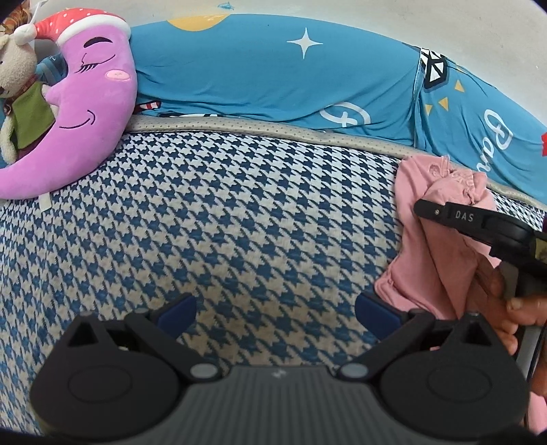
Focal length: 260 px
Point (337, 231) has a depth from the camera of 250mm.
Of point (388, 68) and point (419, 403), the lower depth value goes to point (419, 403).
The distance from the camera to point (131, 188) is 262mm.
